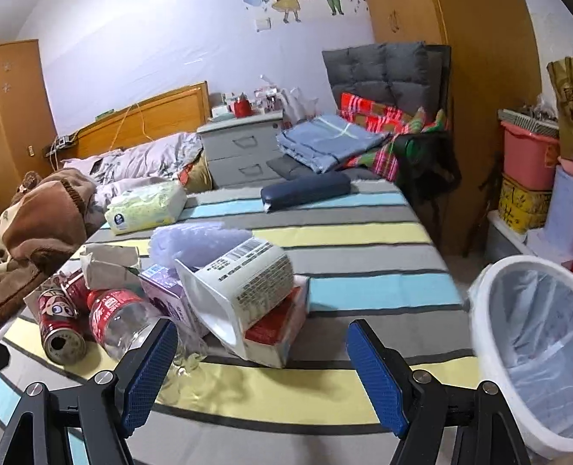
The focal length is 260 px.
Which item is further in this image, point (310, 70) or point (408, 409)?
point (310, 70)

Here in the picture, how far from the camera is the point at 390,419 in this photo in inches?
2.50

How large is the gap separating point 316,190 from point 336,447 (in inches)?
13.71

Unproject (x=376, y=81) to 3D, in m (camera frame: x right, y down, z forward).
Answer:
(0.294, -0.481, 0.707)

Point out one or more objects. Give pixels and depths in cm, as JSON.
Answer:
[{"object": "striped cloth", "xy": [351, 268], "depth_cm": 26.6}]

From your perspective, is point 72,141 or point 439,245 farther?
point 72,141

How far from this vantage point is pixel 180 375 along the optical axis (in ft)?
0.565

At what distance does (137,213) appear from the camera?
15.40 inches

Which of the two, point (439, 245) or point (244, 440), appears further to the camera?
point (439, 245)

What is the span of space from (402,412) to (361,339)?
0.040 meters

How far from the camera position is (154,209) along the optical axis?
1.282 feet

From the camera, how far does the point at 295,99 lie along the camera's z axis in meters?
1.274

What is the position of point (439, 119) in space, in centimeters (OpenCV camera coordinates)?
(42.0, -31.2, 58.4)

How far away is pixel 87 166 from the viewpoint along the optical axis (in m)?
1.353

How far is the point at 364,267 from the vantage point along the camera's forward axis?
0.263 metres

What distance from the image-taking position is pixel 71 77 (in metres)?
1.291

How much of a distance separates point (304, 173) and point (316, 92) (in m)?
0.937

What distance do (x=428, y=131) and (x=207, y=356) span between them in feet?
2.275
